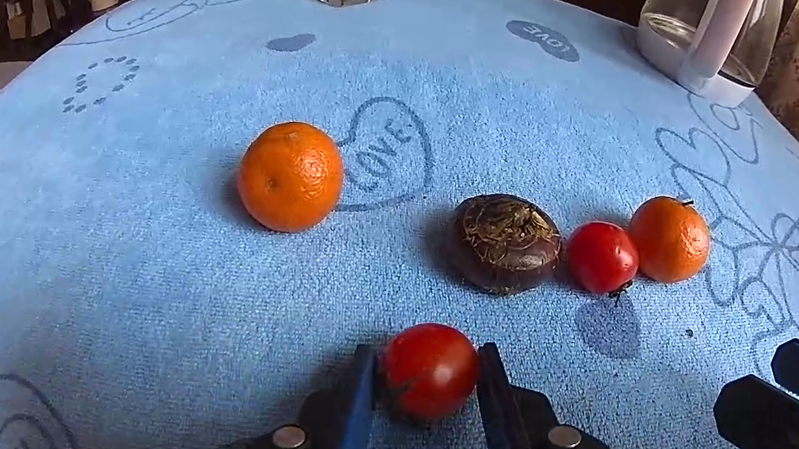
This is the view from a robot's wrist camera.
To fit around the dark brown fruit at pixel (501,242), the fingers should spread 4.0 cm.
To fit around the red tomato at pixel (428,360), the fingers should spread 2.6 cm.
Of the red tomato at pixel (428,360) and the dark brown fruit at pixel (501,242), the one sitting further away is the dark brown fruit.
